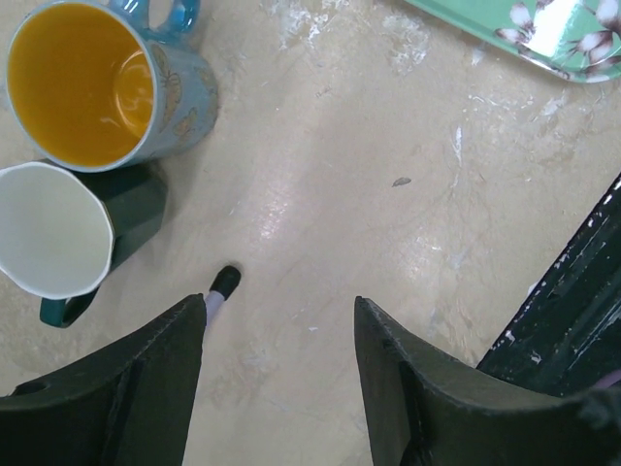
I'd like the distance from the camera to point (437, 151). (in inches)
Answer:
12.6 in from the camera.
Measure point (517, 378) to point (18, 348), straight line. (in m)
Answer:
It comes to 0.464 m.
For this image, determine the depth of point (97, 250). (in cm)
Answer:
Maybe 24.1 cm.
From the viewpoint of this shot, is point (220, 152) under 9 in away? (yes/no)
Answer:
no
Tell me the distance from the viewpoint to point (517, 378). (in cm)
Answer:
About 36.2 cm from the camera.
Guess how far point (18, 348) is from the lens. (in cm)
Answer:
39.3 cm.
